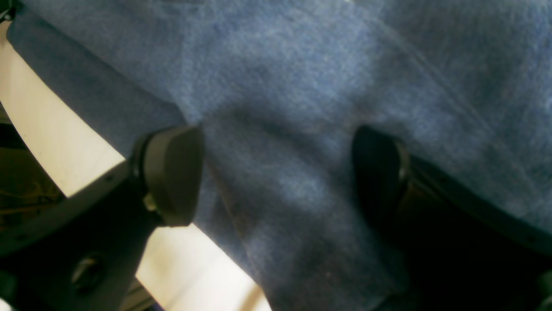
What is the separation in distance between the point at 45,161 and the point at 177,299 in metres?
0.22

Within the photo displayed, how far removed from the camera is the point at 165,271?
7.16 inches

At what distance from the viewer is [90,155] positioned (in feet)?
0.72

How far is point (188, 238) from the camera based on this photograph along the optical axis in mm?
171

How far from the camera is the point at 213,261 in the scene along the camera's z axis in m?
0.16

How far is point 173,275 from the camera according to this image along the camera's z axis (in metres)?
0.18

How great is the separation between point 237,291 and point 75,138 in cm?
21.5

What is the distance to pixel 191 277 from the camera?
0.565 feet

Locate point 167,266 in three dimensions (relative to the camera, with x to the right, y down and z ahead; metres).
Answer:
(-0.084, 0.085, 0.181)

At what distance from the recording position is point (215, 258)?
162mm

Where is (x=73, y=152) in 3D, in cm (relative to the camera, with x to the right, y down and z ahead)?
(-20.1, -0.4, 23.2)

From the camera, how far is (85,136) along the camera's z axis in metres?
0.22

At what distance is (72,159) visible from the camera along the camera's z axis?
234 mm

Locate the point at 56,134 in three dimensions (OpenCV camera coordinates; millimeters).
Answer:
(-231, -22, 245)

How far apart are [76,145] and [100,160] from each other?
0.05 meters
